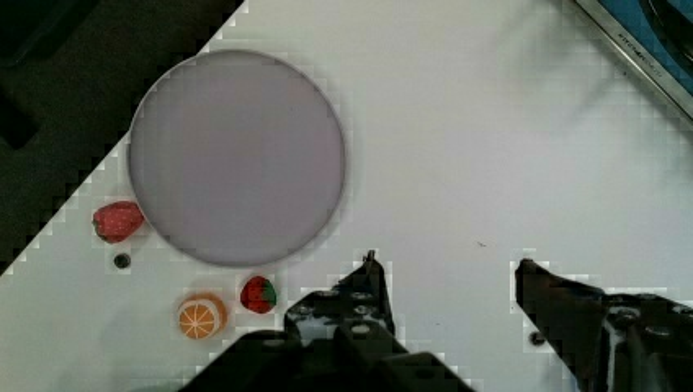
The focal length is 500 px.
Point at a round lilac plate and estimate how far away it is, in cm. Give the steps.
Location: (236, 154)
Edges: (236, 49), (236, 265)
Span in pixels = 265 - 49 = 216 px
Physical span ≈ 22.8 cm
Depth = focal length × physical span / span in pixels = 500 × 22.8 / 216 = 52.8 cm
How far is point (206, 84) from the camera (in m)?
0.527
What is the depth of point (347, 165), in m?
0.561
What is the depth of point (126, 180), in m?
0.555
